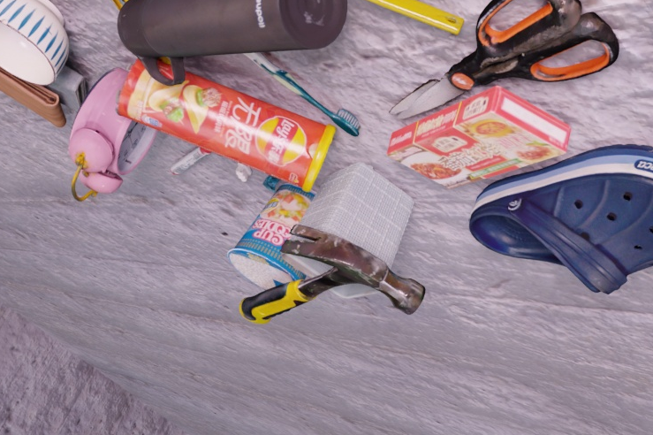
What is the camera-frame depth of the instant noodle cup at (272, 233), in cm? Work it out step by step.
Edge pixels: (313, 194), (251, 282)
Actual span parallel to the image plane: about 12.6 cm
Span in pixels = sqrt((313 - 251)^2 + (282 - 194)^2) = 108 px
Focal length: about 810 px
Depth = focal length * actual span / span in pixels = 810 * 12.6 / 108 = 94.5 cm
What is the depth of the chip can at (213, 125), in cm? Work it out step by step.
Edge pixels: (122, 84), (324, 161)
Actual span parallel to the image plane: about 21.8 cm
Span in pixels = sqrt((324 - 122)^2 + (161 - 84)^2) = 216 px
Depth = focal length * actual span / span in pixels = 810 * 21.8 / 216 = 81.8 cm
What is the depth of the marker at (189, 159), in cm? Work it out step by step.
Edge pixels: (170, 173), (203, 150)
Actual span parallel to the image plane: about 5.0 cm
Span in pixels = sqrt((203 - 170)^2 + (173 - 150)^2) = 40 px
Depth = focal length * actual span / span in pixels = 810 * 5.0 / 40 = 101.2 cm
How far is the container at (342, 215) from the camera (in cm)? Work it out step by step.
Edge pixels: (377, 171), (307, 276)
Actual span parallel to the image plane: about 13.2 cm
Span in pixels = sqrt((377 - 307)^2 + (276 - 171)^2) = 126 px
Depth = focal length * actual span / span in pixels = 810 * 13.2 / 126 = 84.9 cm
